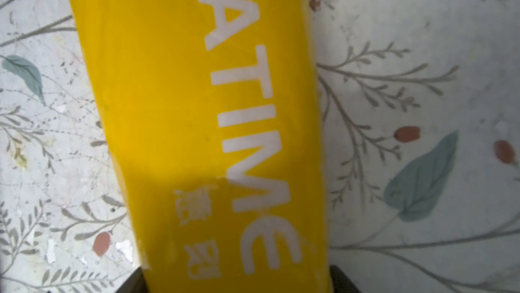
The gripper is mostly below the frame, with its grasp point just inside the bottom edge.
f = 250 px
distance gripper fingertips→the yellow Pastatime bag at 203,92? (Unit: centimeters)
Around 6.7 centimeters, I'd say.
